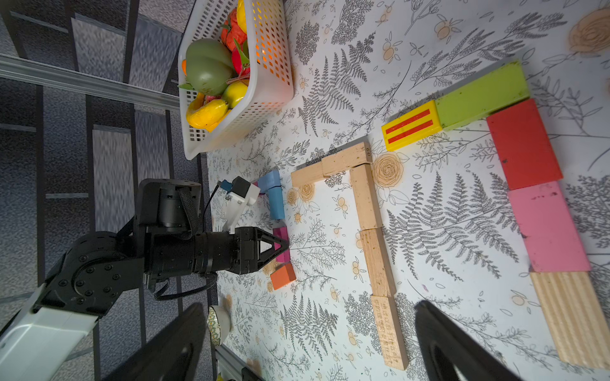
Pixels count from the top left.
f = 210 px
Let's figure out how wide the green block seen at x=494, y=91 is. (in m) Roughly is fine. 0.03
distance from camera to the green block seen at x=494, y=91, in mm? 179
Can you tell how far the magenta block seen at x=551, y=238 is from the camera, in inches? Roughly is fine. 6
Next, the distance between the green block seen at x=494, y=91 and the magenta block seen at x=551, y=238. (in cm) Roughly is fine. 12
